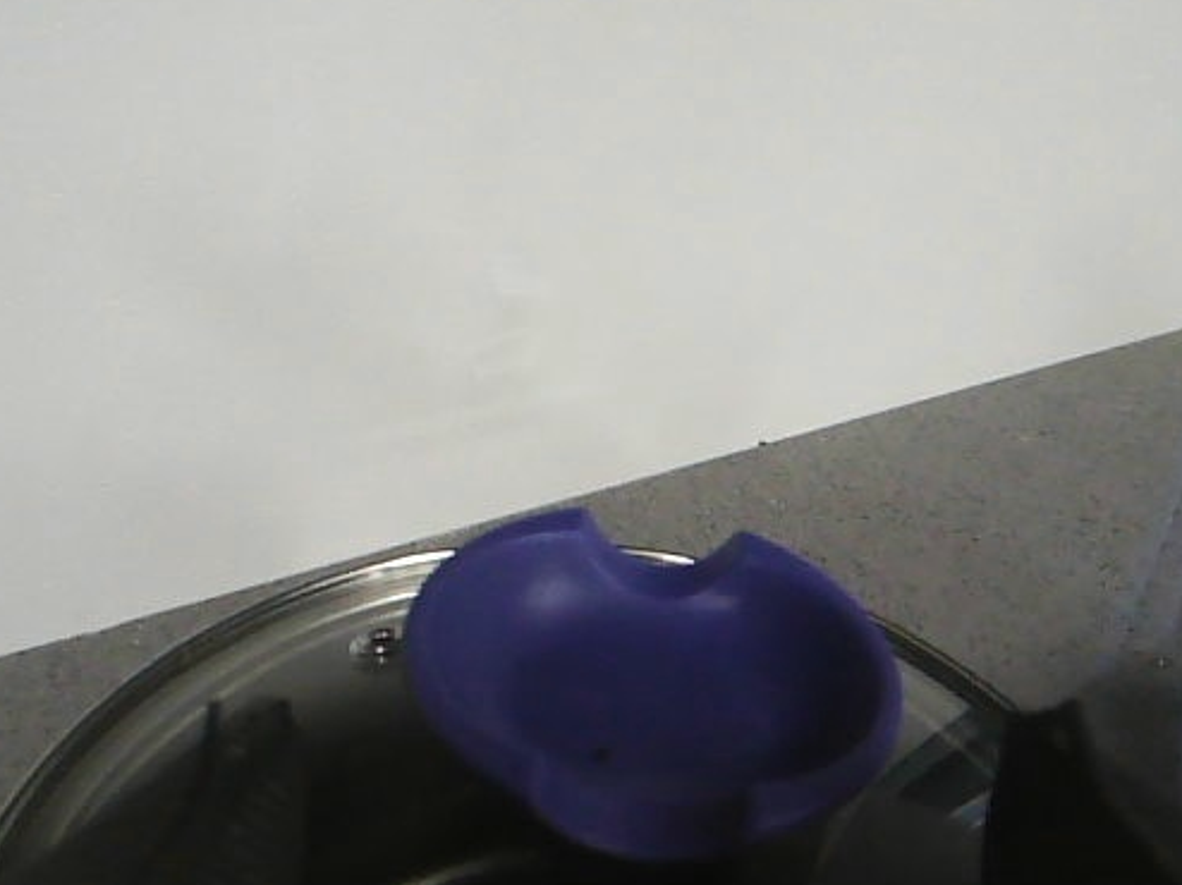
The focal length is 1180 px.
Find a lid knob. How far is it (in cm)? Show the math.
Location: (656, 692)
Edge pixels: (406, 654), (898, 728)
Apparent size = sqrt((898 - 406)^2 + (728 - 654)^2) = 498 px
Actual size: about 5.9 cm
Depth = focal length * actual size / apparent size = 1180 * 5.9 / 498 = 14.0 cm
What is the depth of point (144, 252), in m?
0.357
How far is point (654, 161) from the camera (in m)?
0.440
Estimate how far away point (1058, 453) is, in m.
0.566
